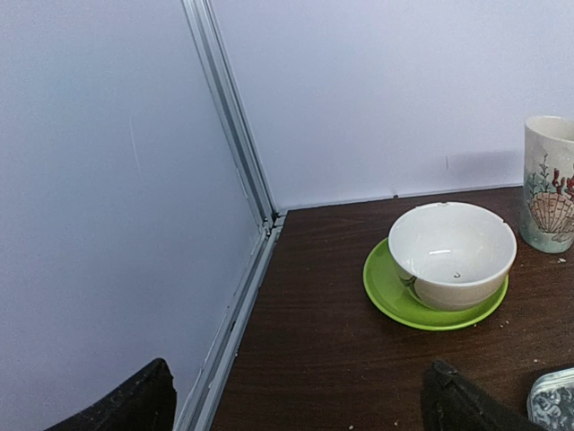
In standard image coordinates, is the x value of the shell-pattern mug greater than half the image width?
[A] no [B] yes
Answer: B
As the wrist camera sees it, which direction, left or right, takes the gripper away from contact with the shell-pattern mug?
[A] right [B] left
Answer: B
